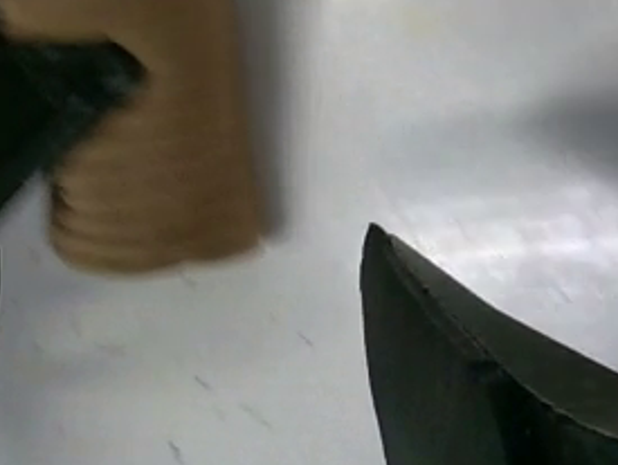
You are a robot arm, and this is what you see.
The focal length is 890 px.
<question>Looking at this photo, what's the depth of the point at (448, 412) (centimetres)? Just the number.</question>
<answer>10.1</answer>
<question>What margin of depth does the point at (225, 391) have over the point at (207, 16) (centimetres)? Just the number.</question>
<answer>6.3</answer>
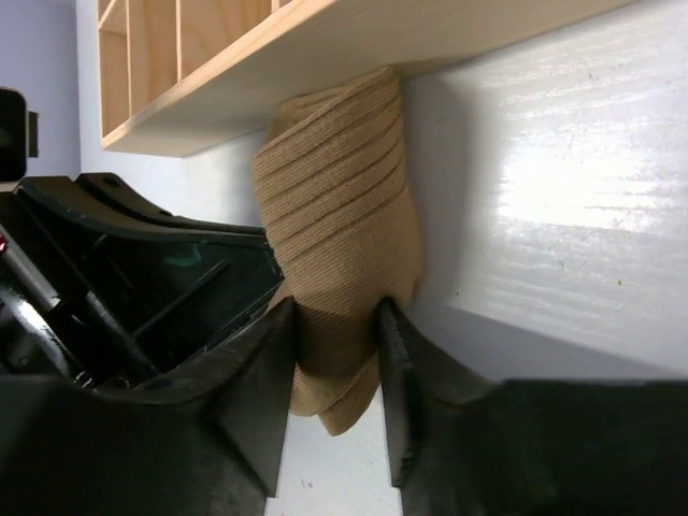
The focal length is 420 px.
<question>Looking at this photo, what's the depth of the point at (182, 48) (centimetres)? Just the number.</question>
<answer>16.8</answer>
<question>What margin of depth does the point at (72, 270) have over the point at (497, 339) (centimetres)? Just the number.</question>
<answer>4.1</answer>
